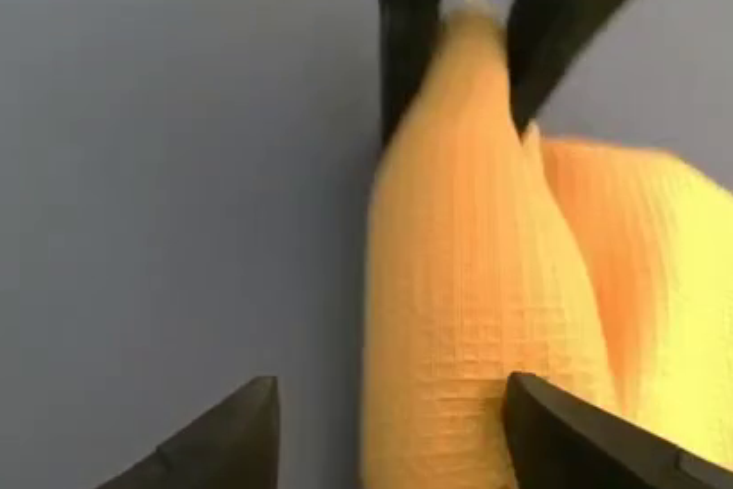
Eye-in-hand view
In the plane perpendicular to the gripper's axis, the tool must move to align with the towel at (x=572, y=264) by 41mm to the right and 19mm up.
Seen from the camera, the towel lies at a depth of 127mm.
